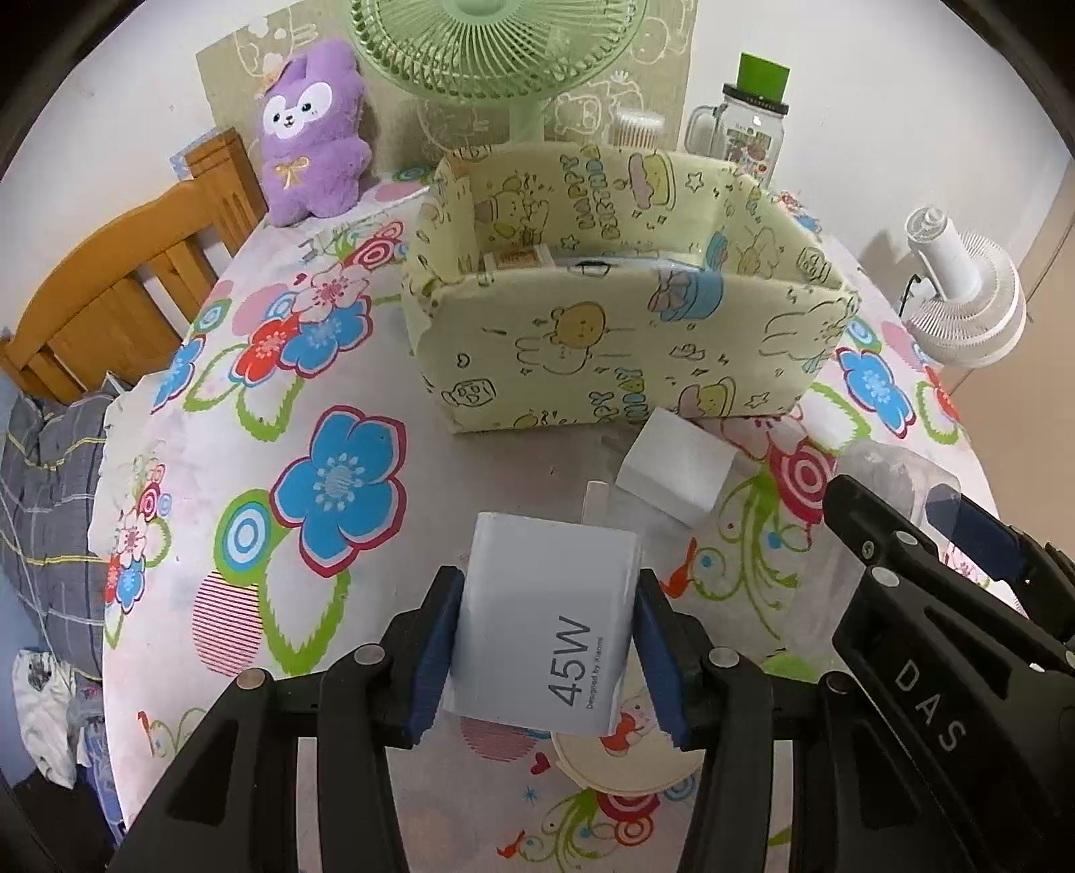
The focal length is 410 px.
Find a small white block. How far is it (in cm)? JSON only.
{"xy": [675, 470], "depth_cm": 17.7}
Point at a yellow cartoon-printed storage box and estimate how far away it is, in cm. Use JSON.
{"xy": [605, 350], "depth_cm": 15.6}
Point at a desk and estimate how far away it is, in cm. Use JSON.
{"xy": [322, 470], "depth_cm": 20.4}
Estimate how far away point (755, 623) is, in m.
0.17
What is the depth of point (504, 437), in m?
0.21
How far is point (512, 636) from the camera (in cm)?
9.6
